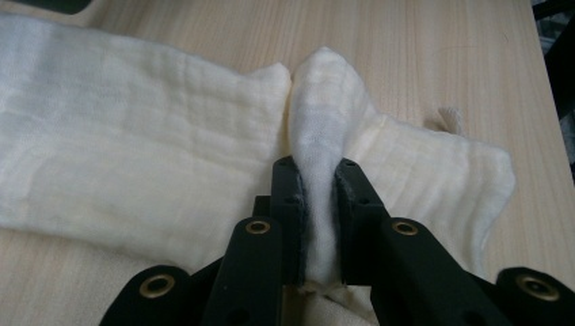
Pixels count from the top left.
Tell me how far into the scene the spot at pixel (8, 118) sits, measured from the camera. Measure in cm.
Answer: 10.4 cm or so.
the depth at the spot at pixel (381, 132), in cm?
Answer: Looks like 11.2 cm.
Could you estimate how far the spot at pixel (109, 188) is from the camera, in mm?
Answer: Somewhere near 109 mm.
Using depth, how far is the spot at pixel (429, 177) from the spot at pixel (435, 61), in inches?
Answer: Around 3.1 in, point to point.
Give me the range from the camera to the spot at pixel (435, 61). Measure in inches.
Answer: That's 5.9 in.
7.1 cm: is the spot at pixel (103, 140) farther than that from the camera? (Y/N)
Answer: Y
